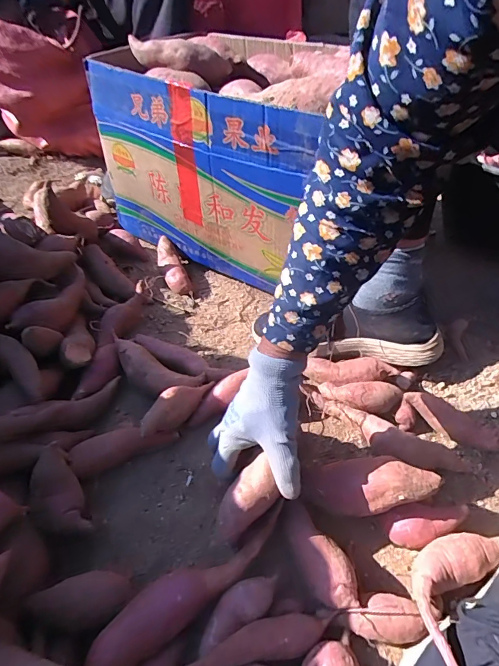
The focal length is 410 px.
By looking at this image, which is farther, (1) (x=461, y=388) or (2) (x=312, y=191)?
(1) (x=461, y=388)

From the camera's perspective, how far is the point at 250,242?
23.75 inches

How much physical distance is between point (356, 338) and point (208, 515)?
0.920 feet

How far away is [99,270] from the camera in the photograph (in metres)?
0.653

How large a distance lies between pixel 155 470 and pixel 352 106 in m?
0.390

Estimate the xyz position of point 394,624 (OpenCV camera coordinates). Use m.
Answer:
(0.120, 0.241, 0.336)

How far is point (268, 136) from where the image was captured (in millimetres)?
474

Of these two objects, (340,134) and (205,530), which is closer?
(340,134)

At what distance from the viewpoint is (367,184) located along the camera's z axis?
0.922 ft

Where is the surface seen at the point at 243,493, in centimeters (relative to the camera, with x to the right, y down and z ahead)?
(-0.5, 13.9, 35.2)

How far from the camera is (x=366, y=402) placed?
0.474m

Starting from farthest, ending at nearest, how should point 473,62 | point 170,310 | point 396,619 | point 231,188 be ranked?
1. point 170,310
2. point 231,188
3. point 396,619
4. point 473,62

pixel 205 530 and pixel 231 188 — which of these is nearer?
pixel 205 530

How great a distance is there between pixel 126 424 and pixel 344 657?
1.041 feet

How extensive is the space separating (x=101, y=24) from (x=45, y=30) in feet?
0.751

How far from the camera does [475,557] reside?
359 mm

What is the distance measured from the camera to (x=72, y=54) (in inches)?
37.32

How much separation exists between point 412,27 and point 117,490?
1.475 ft

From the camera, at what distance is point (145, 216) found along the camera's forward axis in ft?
2.378

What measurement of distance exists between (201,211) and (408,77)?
43.8 cm

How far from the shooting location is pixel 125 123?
613 millimetres

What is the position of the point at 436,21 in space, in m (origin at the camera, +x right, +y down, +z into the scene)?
(0.087, -0.145, 0.189)

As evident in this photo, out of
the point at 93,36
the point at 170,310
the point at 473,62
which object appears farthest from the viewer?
the point at 93,36
